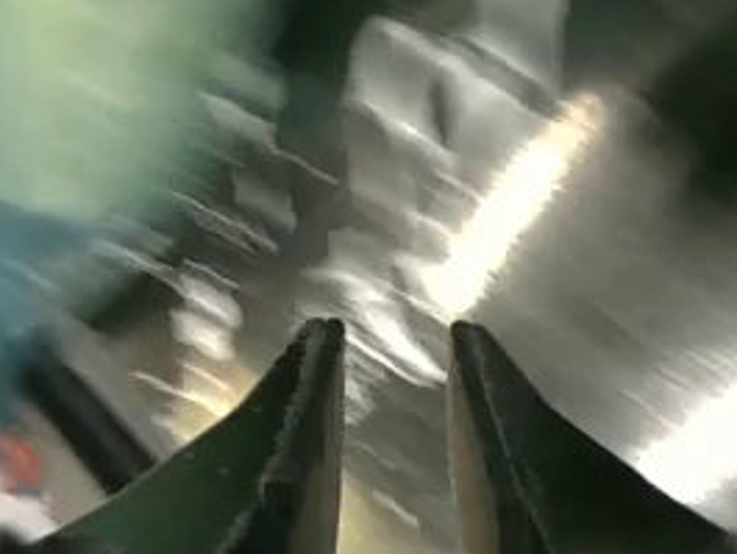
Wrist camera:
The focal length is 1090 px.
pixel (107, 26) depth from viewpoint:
6.7 in
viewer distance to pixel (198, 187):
8.9 in
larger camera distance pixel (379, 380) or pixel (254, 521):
pixel (379, 380)
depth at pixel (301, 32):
6.9 in
